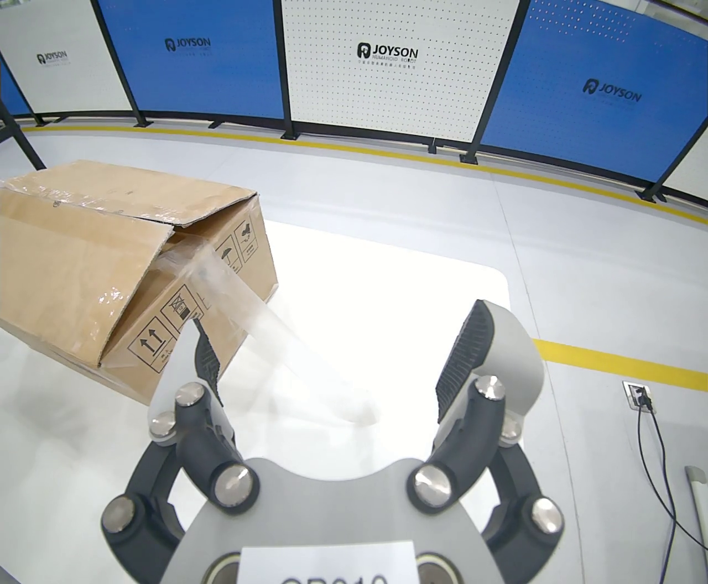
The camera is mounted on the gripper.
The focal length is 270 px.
Prompt: Could you estimate how far the surface at (574,178) is from the camera?
A. 194 centimeters
B. 818 centimeters
C. 398 centimeters
D. 94 centimeters
Response: A. 194 centimeters

Prompt: Tell me how far it is between the surface at (573,79) and the surface at (251,412).
A. 253 centimeters
B. 488 centimeters
Response: A. 253 centimeters

Prompt: How much farther from the viewer is the surface at (573,79) than the surface at (374,442)?
A. 72 centimeters
B. 42 centimeters
C. 25 centimeters
D. 123 centimeters
Response: D. 123 centimeters

Prompt: Pick the nearer of the surface at (251,412) and the surface at (540,450).
A. the surface at (251,412)
B. the surface at (540,450)
Response: A. the surface at (251,412)

Prompt: Any idea how far the surface at (574,178) is from the surface at (374,442)?
A. 261 centimeters
B. 122 centimeters
Response: A. 261 centimeters

Prompt: Is distance camera to the surface at (508,56) smaller than 90 centimeters?
A. Yes
B. No
Response: B. No

